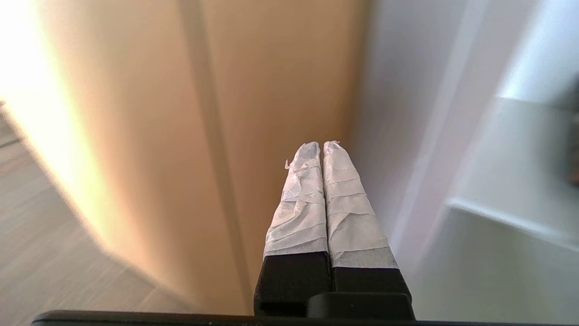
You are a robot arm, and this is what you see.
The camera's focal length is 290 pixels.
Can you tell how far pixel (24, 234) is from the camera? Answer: Approximately 122.2 centimeters
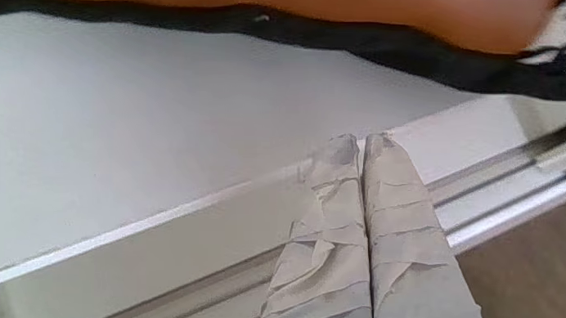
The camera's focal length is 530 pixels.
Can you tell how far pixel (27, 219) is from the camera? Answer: Approximately 19.7 centimeters
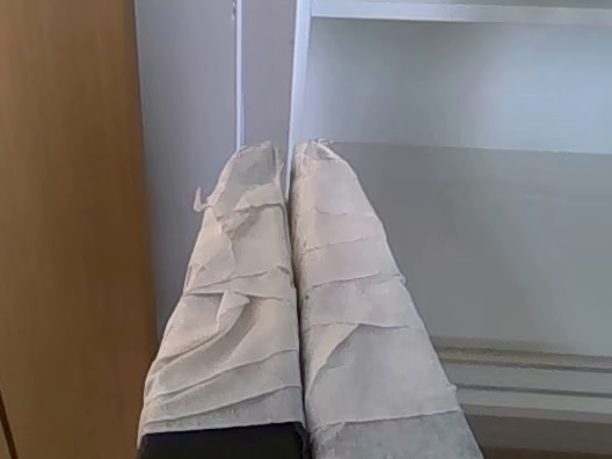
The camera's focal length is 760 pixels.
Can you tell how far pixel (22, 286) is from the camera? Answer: Approximately 66.3 centimeters
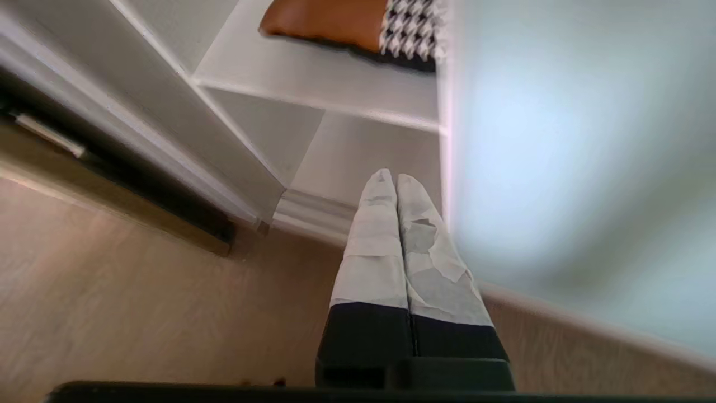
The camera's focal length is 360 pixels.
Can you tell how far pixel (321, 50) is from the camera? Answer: Approximately 58.5 centimeters
